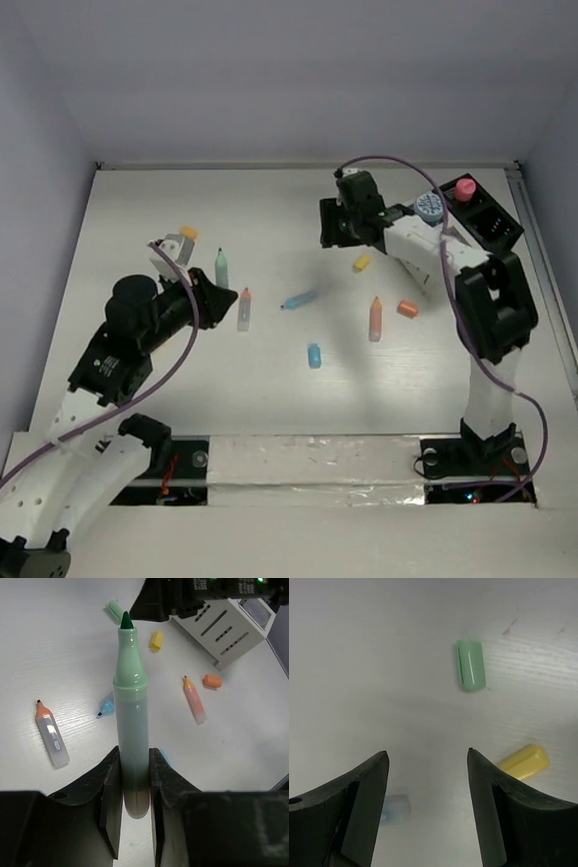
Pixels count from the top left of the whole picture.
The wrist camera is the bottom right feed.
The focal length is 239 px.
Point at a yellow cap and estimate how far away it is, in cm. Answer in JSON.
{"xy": [523, 762], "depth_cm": 20.3}
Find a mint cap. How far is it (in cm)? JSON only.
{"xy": [471, 665], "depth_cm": 20.3}
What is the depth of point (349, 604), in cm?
22.5
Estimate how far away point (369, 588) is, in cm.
21.9
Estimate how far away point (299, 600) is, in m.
0.234
